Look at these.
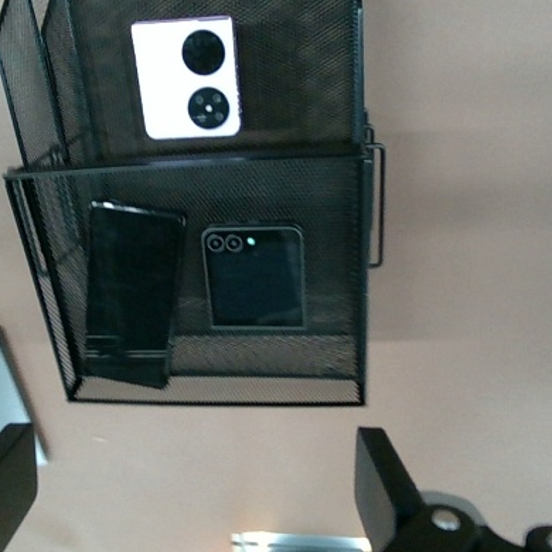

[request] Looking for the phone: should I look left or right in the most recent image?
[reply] Left.
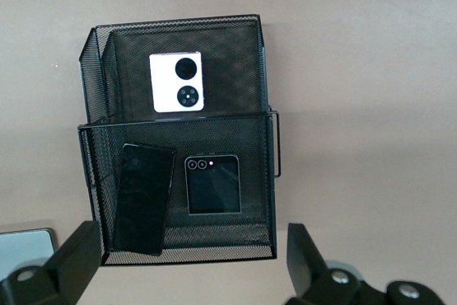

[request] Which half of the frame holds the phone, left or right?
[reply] Left.
